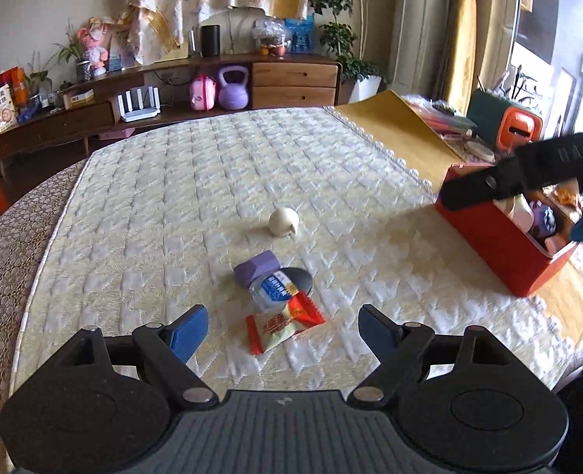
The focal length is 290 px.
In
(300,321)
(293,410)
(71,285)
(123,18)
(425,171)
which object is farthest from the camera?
(123,18)

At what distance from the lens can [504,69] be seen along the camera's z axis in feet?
3.828

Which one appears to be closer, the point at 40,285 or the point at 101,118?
the point at 40,285

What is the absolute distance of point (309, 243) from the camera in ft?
0.965

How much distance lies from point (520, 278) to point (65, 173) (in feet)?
2.260

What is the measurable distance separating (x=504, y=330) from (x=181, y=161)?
47.2cm

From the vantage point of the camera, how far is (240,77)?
1482 mm

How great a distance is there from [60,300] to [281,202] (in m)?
0.270

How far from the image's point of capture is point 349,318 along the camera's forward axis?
0.229 meters

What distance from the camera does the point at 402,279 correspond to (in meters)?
0.264

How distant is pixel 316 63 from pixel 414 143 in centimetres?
121.8

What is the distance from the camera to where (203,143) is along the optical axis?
0.463 metres

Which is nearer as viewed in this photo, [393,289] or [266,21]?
[393,289]

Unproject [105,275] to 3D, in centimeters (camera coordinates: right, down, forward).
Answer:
(-18.2, 3.8, 24.2)

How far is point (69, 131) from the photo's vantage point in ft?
4.362

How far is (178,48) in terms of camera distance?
1415 millimetres

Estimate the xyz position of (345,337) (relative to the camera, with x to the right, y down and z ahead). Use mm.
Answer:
(42, 78, 215)

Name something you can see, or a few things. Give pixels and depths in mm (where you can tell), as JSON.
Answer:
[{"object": "flat black disc", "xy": [300, 278], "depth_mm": 243}, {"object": "crinkly red snack packet", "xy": [282, 326], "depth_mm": 203}, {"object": "clear blue-labelled packet", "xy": [273, 289]}, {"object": "red box", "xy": [508, 248], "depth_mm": 253}, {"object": "quilted cream tablecloth", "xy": [170, 198], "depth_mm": 341}, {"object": "matte purple block", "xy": [256, 272], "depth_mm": 243}]
